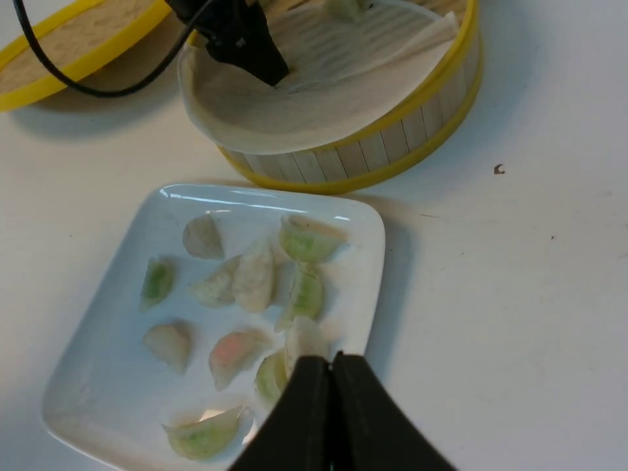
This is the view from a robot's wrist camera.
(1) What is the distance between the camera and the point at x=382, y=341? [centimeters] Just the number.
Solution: 42.3
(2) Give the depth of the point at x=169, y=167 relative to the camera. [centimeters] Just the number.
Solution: 58.3
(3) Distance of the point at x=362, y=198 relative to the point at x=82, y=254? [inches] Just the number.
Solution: 10.5
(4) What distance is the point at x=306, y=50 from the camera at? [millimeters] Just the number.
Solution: 565
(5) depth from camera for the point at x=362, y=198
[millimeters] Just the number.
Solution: 497
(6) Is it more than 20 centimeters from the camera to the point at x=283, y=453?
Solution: No
